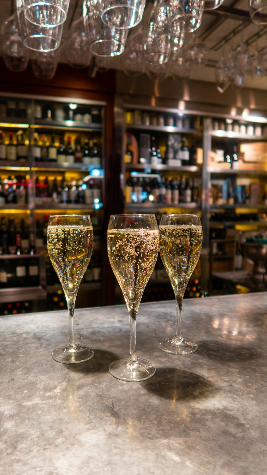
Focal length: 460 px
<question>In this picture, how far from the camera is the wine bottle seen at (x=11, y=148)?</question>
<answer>Roughly 4.863 metres from the viewpoint.</answer>
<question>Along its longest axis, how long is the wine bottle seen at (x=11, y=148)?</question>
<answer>Best guess, 0.290 metres.</answer>
